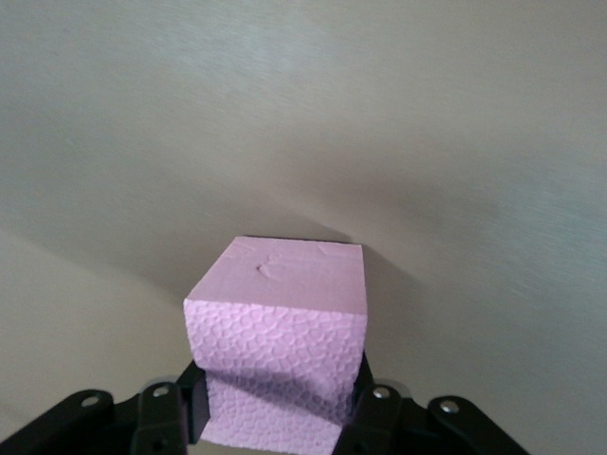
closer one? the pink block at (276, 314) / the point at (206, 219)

The pink block at (276, 314) is nearer the lens.

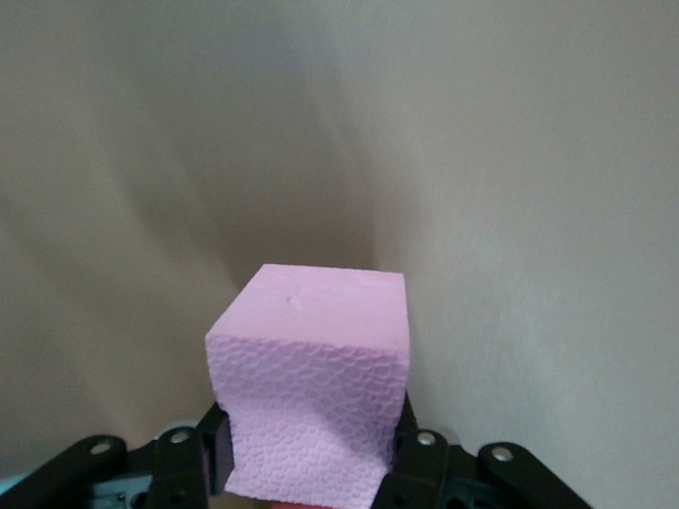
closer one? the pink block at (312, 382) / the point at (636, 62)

The pink block at (312, 382) is nearer the lens.

